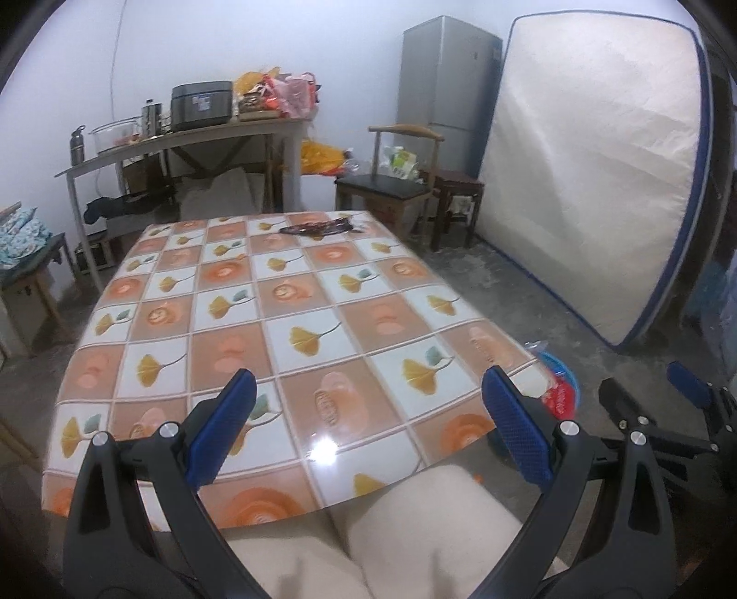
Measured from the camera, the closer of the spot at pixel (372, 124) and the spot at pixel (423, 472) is the spot at pixel (423, 472).
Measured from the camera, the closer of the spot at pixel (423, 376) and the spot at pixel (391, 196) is the spot at pixel (423, 376).
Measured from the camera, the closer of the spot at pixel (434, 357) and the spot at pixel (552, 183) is the spot at pixel (434, 357).
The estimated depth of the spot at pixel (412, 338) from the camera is 344mm.
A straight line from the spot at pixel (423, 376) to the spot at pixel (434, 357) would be 33mm long.
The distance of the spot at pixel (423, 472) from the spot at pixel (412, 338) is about 168mm.
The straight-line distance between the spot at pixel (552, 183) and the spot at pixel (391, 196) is 966mm.
